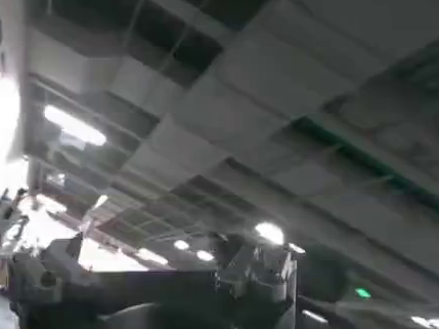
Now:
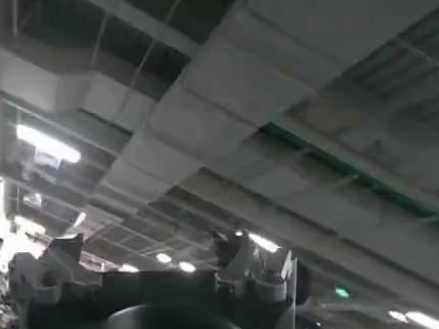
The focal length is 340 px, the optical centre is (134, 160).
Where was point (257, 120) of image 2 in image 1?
[290, 113]
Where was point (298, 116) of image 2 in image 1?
[334, 111]
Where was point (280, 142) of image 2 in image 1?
[311, 137]
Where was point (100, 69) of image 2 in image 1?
[132, 53]
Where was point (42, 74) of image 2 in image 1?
[74, 56]
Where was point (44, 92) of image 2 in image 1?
[73, 74]
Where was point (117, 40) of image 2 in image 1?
[150, 25]
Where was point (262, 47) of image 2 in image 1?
[302, 39]
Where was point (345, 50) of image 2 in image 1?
[391, 45]
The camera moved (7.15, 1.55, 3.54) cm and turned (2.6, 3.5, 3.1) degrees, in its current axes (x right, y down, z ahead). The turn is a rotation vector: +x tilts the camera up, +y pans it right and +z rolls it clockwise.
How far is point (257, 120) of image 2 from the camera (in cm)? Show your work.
Same point in image 1: (290, 113)
Lens distortion: small
With the camera's turn undone = (290, 113) rotated by (-2.6, -3.5, -3.1) degrees = (262, 122)
Shift in x = 262 − 257 = 5 px, too small to triangulate
Depth ≈ 378.1 cm
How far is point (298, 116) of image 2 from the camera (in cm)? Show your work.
Same point in image 1: (334, 111)
Lens distortion: small
With the camera's turn undone = (334, 111) rotated by (-2.6, -3.5, -3.1) degrees = (304, 118)
Shift in x = 304 − 298 = 6 px, too small to triangulate
Depth ≈ 420.1 cm
